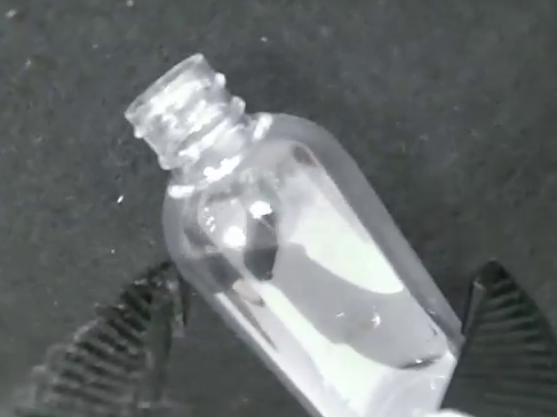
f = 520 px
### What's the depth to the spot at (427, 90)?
Looks like 11.9 centimetres.

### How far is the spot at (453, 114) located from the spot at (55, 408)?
10.1 centimetres or so.

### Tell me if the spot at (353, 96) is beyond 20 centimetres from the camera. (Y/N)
N

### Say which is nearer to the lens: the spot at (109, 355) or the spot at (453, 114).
The spot at (109, 355) sits closer.

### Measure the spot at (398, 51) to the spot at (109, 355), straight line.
Looks like 8.6 centimetres.

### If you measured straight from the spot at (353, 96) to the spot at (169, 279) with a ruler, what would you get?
Around 5.8 centimetres, point to point.

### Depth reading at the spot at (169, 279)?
I'd estimate 11.5 centimetres.

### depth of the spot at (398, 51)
It's about 11.4 centimetres away.

